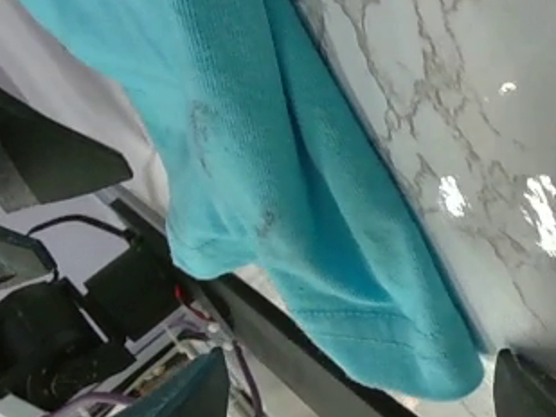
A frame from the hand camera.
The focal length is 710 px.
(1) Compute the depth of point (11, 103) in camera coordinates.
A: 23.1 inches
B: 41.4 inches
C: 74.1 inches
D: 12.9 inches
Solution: D
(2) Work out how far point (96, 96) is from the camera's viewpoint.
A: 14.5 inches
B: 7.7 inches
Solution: A
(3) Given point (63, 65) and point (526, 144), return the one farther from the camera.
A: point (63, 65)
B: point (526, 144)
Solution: A
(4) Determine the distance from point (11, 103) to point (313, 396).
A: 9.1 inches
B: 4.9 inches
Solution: A
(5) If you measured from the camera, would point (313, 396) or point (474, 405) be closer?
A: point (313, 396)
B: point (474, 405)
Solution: B
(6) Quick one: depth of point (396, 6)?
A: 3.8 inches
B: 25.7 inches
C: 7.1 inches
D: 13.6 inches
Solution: A
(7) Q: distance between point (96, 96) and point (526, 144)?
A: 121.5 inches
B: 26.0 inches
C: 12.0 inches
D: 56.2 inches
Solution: C
